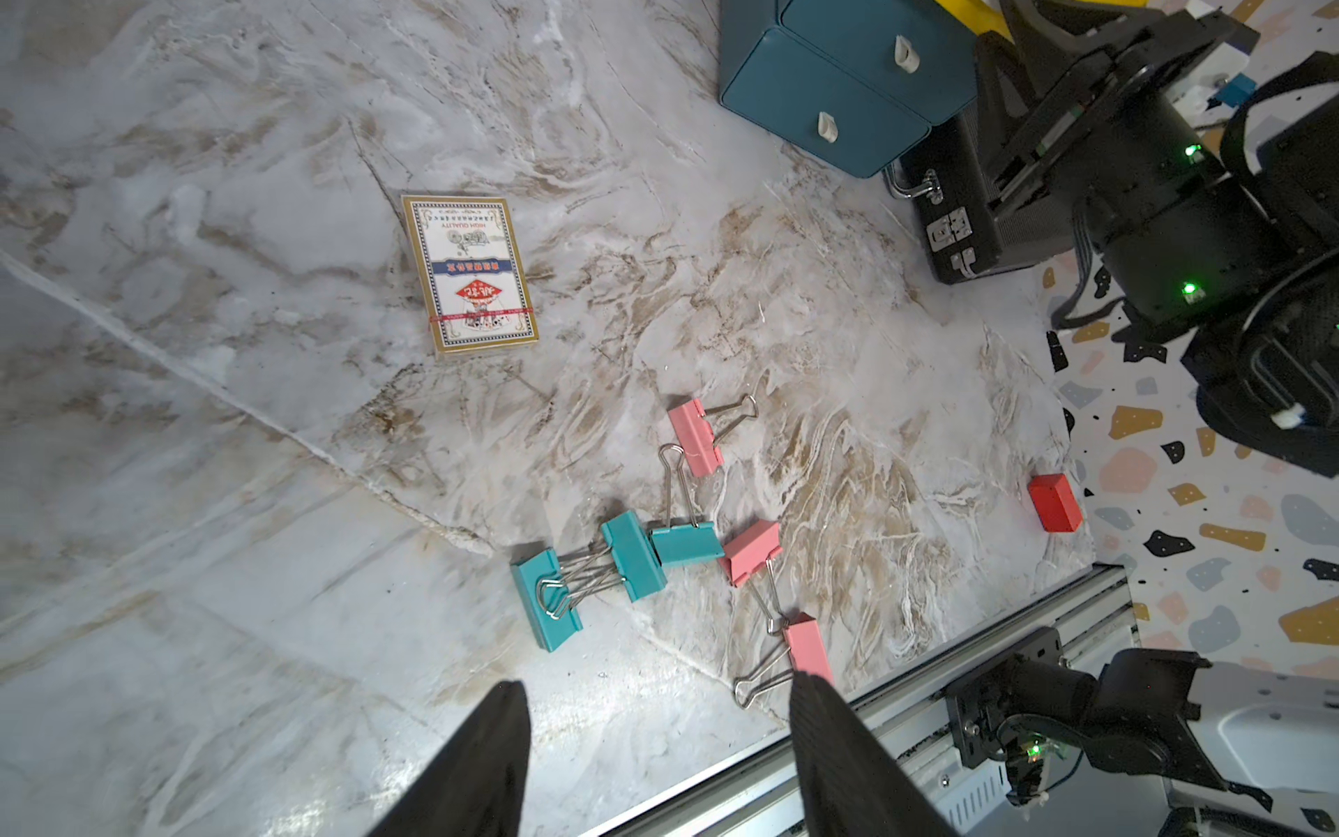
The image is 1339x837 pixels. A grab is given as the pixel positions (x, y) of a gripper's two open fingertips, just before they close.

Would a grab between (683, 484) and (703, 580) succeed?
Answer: No

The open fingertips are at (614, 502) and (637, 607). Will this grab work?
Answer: Yes

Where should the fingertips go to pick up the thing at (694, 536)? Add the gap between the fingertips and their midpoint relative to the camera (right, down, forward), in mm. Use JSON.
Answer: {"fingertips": [[605, 499], [642, 610]], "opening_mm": 72, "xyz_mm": [-24, 73, 307]}

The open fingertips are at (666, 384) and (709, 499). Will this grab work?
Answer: Yes

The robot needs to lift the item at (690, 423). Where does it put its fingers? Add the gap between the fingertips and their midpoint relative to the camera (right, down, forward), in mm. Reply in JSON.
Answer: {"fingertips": [[686, 383], [709, 492]], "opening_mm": 78, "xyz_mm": [27, 2, 349]}

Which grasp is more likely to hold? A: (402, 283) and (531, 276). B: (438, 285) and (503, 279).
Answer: A

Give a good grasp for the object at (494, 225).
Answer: [[398, 287], [536, 278]]

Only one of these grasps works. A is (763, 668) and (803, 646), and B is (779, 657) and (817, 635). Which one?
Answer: B

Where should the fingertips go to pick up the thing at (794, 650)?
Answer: [[780, 596], [817, 690]]

